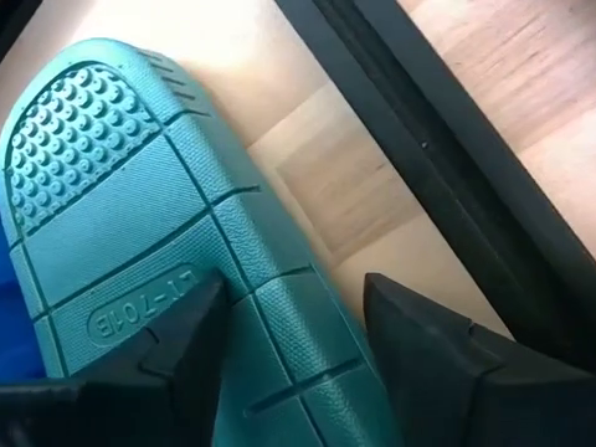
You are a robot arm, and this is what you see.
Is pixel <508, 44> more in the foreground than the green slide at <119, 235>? Yes
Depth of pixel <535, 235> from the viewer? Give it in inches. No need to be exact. About 3 in
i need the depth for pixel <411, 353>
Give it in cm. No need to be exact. About 8 cm
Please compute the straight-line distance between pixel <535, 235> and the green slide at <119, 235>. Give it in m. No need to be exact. About 0.10 m
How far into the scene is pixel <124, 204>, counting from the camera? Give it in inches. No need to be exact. About 4 in
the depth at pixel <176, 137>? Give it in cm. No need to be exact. About 10 cm
